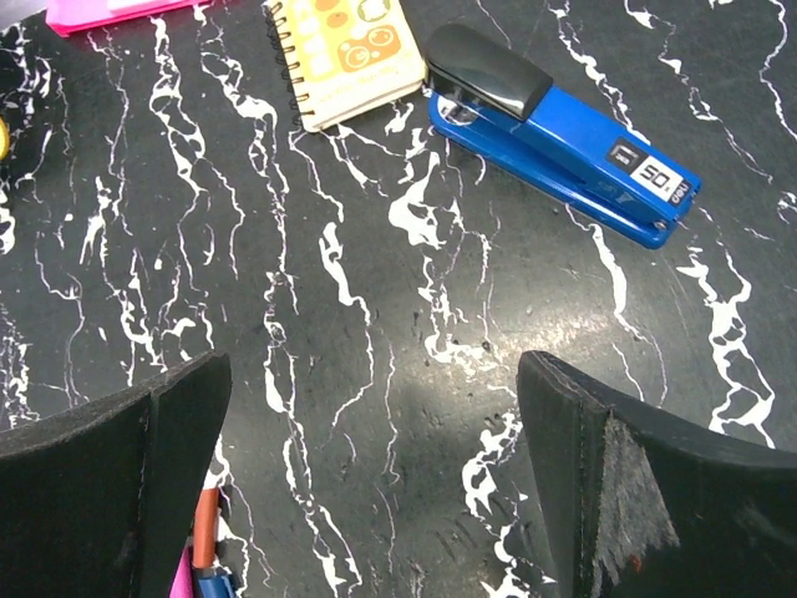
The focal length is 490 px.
If you stood opposite the camera facing the lens, which side is the blue stapler @ (561, 142) on, left or right? left
Dragging the mouse pointer from the notebook @ (355, 64) to the blue stapler @ (561, 142) in this image, which way would it move, left or right? right
Would a right-to-left scan of this photo reach the notebook @ (355, 64) before the red cap @ (206, 525)? yes
